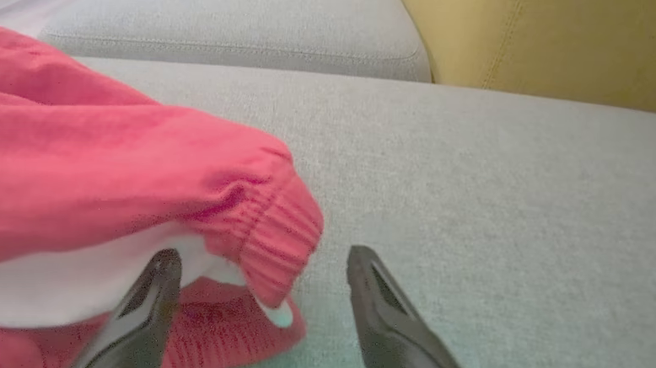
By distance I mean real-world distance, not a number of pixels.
Question: need distance the spot at [289, 77] to the spot at [274, 79]
Answer: About 16 mm apart.

Question: Estimate, in the real 3D scene, the distance from the spot at [592, 331] to the spot at [507, 342].
Answer: 36 mm

Question: What depth would a depth sensor at the camera report for the spot at [592, 331]?
Answer: It's roughly 164 mm from the lens.

Question: Could you estimate how far the spot at [143, 363] is from the camera?
Answer: It's roughly 74 mm from the lens.

Question: depth from camera for the spot at [13, 14]
Answer: I'd estimate 1647 mm.

Question: Which has the larger depth value, the spot at [289, 77] or the spot at [606, 213]?
Answer: My answer is the spot at [289, 77].

